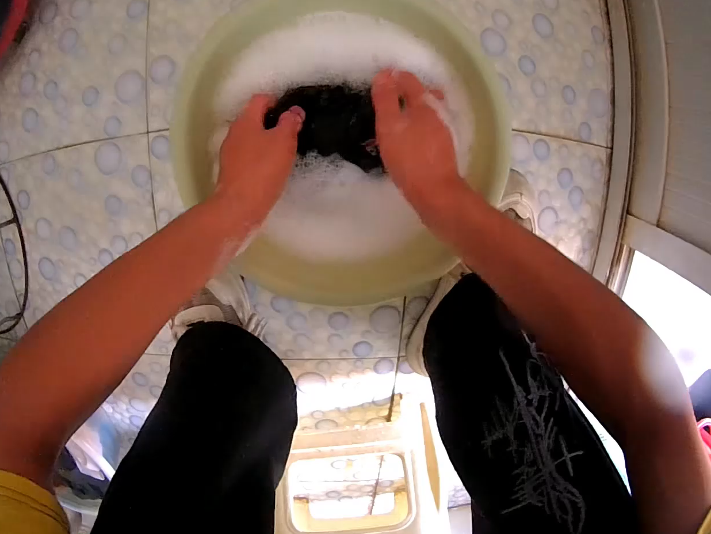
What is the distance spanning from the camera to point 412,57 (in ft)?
0.936

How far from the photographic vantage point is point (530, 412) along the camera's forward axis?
197mm

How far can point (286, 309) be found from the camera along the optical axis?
1.403 ft

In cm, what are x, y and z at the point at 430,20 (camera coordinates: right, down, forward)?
(7.1, -20.9, 24.6)

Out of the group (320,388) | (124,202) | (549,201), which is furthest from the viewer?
(320,388)

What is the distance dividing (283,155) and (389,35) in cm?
16.0

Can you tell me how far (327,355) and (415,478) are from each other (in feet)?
0.661

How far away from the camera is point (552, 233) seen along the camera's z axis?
435 millimetres

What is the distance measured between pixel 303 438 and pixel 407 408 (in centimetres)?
14.8

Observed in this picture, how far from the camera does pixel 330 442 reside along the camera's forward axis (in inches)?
16.73

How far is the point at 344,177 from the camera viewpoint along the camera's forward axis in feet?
1.096

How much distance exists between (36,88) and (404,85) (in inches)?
18.07

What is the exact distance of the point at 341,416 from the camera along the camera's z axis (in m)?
0.505

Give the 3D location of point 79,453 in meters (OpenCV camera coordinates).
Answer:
(-0.398, 0.285, 0.351)

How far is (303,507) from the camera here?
0.563 metres

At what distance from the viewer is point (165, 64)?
1.008 feet

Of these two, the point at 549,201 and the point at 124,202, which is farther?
the point at 549,201

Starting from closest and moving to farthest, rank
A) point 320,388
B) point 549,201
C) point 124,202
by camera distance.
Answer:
point 124,202, point 549,201, point 320,388

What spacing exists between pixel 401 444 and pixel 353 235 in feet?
0.917

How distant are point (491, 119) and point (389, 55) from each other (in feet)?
0.357

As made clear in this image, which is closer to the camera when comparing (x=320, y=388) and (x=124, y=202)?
(x=124, y=202)

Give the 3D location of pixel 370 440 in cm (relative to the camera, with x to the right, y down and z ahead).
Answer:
(2.4, 22.7, 42.7)
